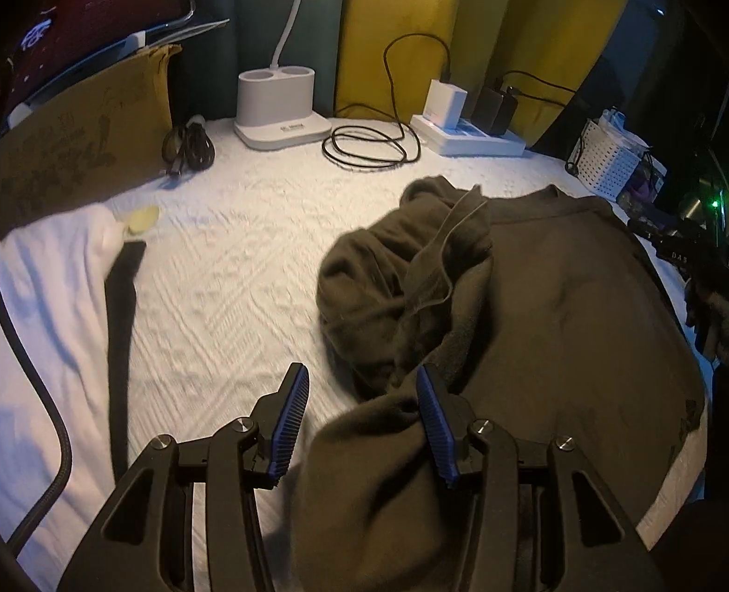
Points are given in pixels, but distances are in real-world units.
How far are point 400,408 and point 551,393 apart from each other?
94mm

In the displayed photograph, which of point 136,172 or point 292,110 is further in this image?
point 292,110

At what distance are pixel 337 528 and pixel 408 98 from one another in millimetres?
426

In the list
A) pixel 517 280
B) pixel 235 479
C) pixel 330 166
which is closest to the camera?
pixel 235 479

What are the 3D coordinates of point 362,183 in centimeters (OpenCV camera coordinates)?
(-0.2, -10.0, 24.0)

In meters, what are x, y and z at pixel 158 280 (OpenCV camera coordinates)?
(-0.135, -0.011, 0.151)

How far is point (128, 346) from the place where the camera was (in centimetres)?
12.3

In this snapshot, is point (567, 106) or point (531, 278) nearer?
point (531, 278)

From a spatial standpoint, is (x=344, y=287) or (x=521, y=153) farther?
(x=521, y=153)

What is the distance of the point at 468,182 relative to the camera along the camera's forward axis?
279 millimetres

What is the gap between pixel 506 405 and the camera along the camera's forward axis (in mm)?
124

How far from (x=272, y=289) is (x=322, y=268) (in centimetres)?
4.1

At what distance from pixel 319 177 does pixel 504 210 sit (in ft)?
0.577

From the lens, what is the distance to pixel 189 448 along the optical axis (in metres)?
0.067

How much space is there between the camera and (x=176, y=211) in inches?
7.34

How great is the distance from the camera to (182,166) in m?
0.203

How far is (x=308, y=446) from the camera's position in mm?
120

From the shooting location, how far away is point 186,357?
0.130 meters

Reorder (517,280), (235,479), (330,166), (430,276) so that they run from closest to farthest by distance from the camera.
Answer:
1. (235,479)
2. (430,276)
3. (517,280)
4. (330,166)

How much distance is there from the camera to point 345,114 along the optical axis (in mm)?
333

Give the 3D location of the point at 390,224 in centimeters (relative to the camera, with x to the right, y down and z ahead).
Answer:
(1.7, -4.7, 18.2)

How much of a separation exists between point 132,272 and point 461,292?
0.204 m

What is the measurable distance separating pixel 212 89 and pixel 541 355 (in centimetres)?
41.5
